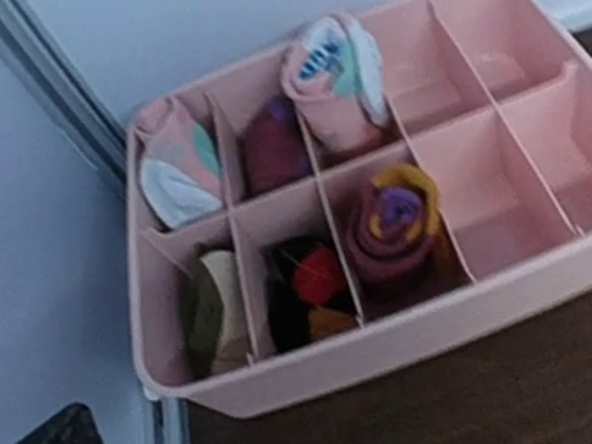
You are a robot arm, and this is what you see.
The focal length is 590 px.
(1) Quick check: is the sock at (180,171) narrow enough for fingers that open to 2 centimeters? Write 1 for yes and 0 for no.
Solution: 0
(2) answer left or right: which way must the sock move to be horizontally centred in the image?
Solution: Right.
